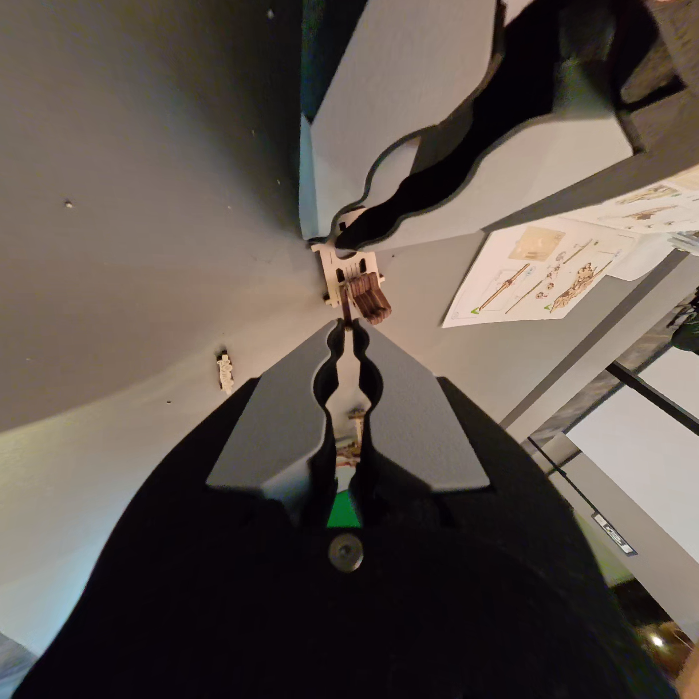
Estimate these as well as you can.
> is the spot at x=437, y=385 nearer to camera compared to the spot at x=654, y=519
Yes
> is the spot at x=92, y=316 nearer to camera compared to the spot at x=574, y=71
No
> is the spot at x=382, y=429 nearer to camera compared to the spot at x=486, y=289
Yes
